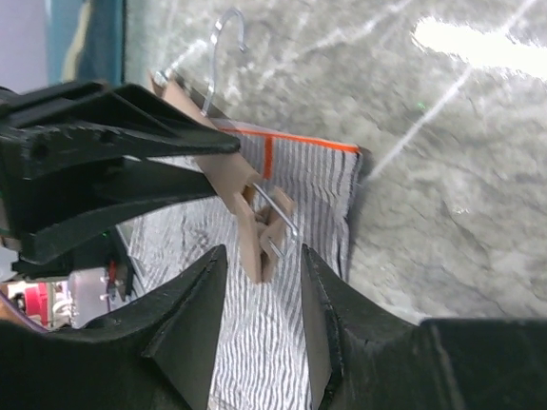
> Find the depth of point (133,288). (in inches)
~21.6 inches
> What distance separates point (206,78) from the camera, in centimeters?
~32.9 centimeters
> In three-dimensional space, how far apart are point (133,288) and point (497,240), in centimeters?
~51.2 centimeters
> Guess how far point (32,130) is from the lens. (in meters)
~0.160 meters
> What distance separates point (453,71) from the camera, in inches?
~6.1 inches
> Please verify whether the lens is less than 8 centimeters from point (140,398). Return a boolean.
true
